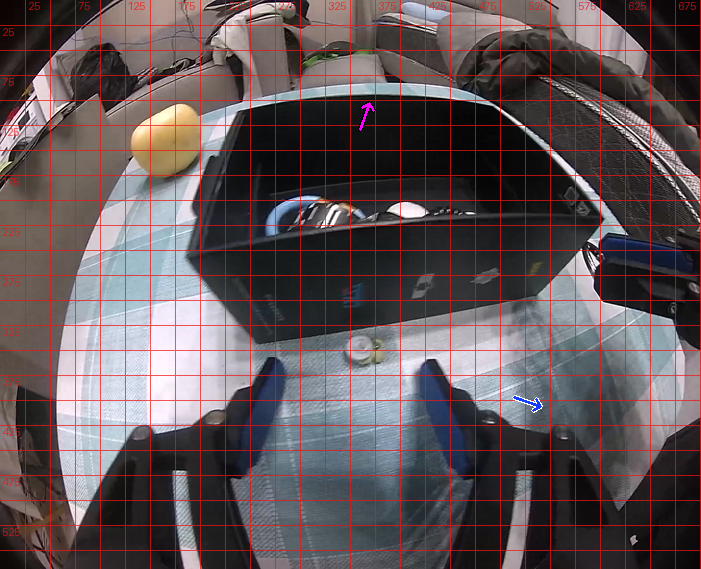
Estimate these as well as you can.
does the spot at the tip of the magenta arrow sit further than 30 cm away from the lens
no
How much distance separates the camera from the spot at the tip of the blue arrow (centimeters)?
around 11.0 cm
